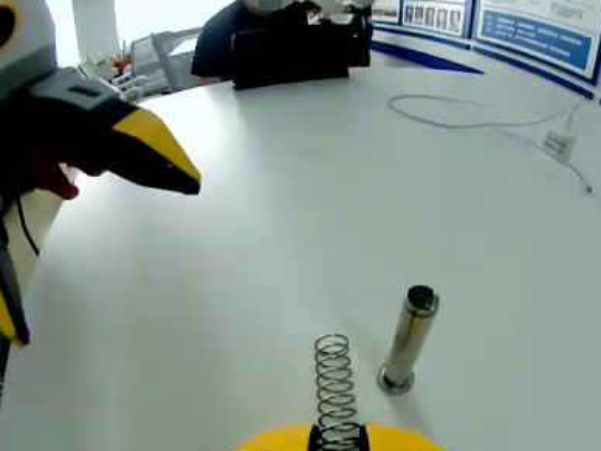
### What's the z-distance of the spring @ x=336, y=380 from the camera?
It's roughly 13.1 cm from the lens.

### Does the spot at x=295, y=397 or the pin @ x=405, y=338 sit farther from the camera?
The farther one is the spot at x=295, y=397.

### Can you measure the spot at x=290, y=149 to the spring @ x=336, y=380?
Around 24.4 cm.

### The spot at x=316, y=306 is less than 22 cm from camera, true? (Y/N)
Y

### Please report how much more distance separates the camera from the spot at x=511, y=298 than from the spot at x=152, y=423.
Something like 4.3 cm.

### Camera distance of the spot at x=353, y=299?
It's roughly 16.8 cm from the lens.

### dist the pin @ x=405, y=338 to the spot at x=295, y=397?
approx 5.8 cm

